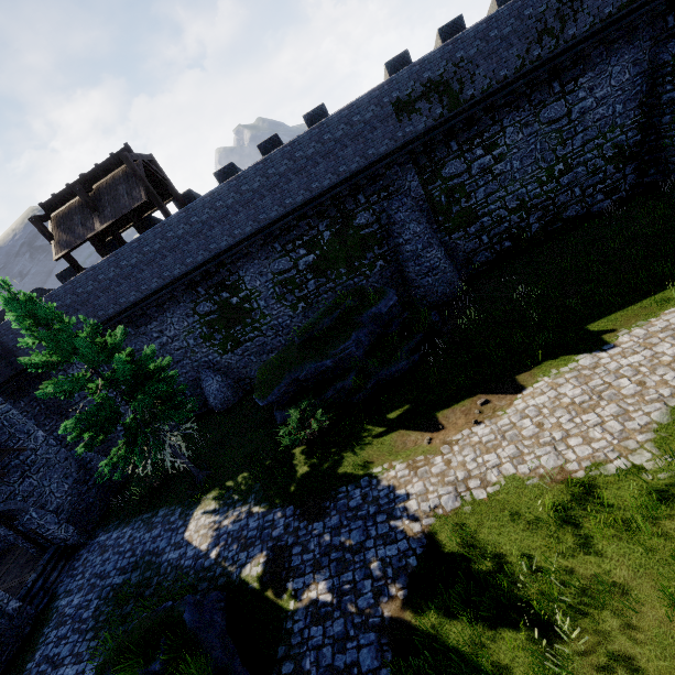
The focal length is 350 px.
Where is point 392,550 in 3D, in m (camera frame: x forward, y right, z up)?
(9.02, 1.43, -5.51)

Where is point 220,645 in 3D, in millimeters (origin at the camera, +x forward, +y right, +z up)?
(8270, -2765, -7327)

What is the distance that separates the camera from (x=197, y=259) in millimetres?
18475

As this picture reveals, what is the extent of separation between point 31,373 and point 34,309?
1266 centimetres

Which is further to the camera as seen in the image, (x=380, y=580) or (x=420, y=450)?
(x=420, y=450)

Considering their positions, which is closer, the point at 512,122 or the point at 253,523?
the point at 253,523

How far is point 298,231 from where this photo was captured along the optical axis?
724 inches

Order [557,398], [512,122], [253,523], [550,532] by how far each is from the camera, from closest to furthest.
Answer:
[550,532], [557,398], [253,523], [512,122]

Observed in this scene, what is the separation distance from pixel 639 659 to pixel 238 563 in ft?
32.6

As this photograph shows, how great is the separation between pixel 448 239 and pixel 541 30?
9.00 m

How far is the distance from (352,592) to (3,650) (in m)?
14.4

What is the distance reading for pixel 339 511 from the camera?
10811 millimetres

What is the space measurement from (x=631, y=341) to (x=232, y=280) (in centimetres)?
1751

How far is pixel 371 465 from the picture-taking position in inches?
465

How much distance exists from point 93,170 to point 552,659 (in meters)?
24.8

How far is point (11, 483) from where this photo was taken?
15963mm

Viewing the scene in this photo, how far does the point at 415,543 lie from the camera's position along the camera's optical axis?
8907 millimetres

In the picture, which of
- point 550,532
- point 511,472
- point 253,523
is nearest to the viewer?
point 550,532

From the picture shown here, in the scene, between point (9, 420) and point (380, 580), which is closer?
point (380, 580)

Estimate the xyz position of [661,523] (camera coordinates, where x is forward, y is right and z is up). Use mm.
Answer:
(6695, 6282, -3612)

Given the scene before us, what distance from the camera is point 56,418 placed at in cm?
2217

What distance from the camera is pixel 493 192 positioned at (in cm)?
1807

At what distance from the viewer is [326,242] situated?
61.8ft
